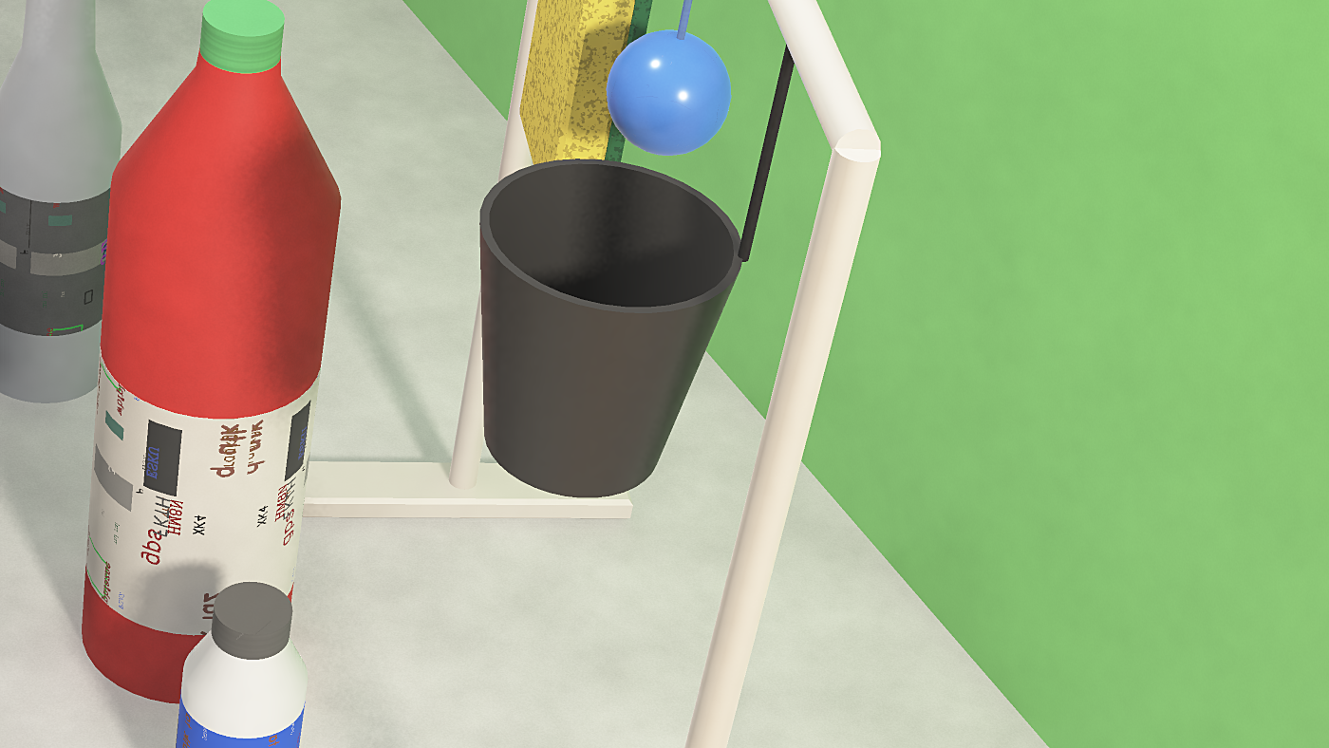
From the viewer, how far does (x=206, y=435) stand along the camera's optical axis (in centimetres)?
109.7

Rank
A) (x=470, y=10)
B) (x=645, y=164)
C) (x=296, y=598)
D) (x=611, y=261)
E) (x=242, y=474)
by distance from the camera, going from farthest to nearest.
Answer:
(x=470, y=10)
(x=645, y=164)
(x=296, y=598)
(x=242, y=474)
(x=611, y=261)

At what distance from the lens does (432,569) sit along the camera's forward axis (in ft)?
4.197

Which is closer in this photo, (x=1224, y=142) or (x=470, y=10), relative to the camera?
(x=1224, y=142)

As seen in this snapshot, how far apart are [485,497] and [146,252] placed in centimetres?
29.5

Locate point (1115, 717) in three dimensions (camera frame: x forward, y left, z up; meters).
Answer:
(1.209, -0.195, -0.148)

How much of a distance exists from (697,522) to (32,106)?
1.195ft

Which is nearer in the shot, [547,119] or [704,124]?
[704,124]

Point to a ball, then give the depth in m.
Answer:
(668, 93), 0.940 m

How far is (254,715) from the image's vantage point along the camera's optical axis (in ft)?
3.525

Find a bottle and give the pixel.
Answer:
(206, 354)

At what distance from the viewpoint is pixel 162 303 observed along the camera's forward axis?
106.3cm

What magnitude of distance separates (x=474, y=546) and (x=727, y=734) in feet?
1.370

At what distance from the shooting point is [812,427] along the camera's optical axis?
1.376 m

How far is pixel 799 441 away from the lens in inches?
32.36

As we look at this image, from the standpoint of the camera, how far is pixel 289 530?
1159mm

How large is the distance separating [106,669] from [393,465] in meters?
0.187

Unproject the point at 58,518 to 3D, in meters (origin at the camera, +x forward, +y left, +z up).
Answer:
(1.262, 0.273, -0.065)

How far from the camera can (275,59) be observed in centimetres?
103.8
